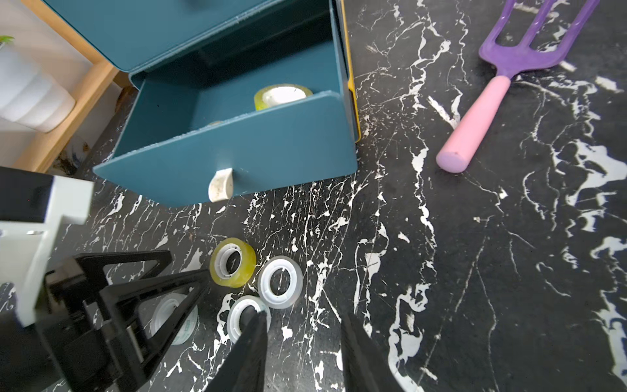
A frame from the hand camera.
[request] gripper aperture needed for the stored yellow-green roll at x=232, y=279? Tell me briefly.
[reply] It's about 5.1 cm across.
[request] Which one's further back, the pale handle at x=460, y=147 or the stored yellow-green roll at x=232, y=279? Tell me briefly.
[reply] The farther one is the stored yellow-green roll.
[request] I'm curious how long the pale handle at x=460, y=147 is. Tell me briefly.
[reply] close to 10.5 cm
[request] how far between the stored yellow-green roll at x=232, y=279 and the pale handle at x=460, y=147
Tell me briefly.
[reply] 24.7 cm or so.
